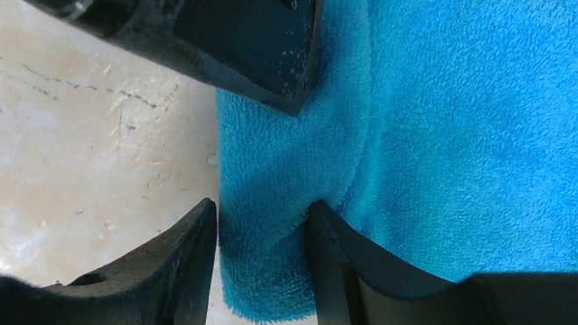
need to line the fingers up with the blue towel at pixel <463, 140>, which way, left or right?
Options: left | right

right

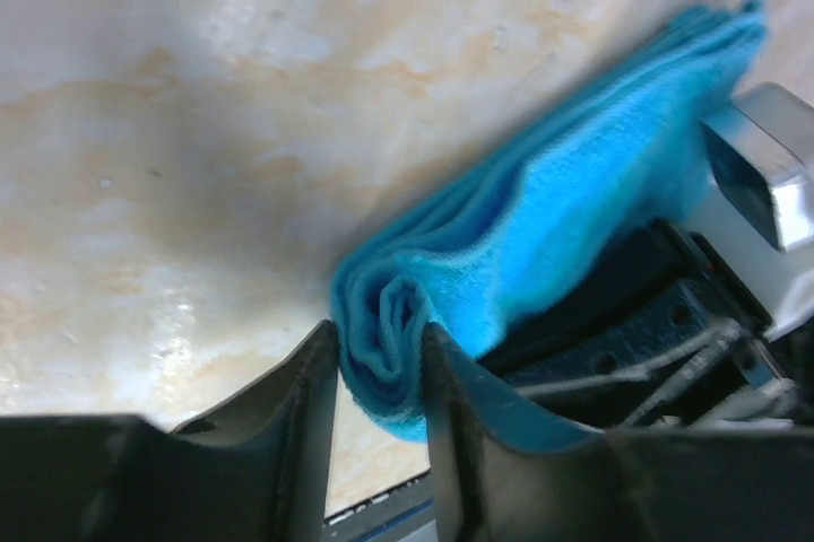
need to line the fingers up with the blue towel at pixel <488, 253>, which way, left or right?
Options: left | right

right

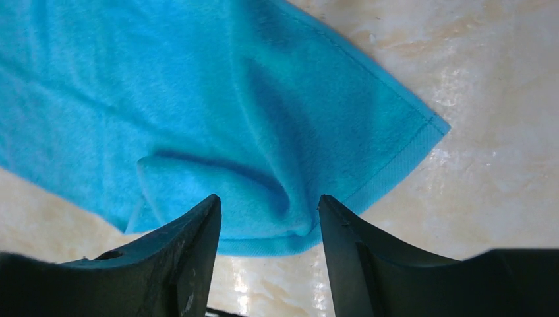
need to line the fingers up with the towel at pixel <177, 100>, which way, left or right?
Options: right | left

left

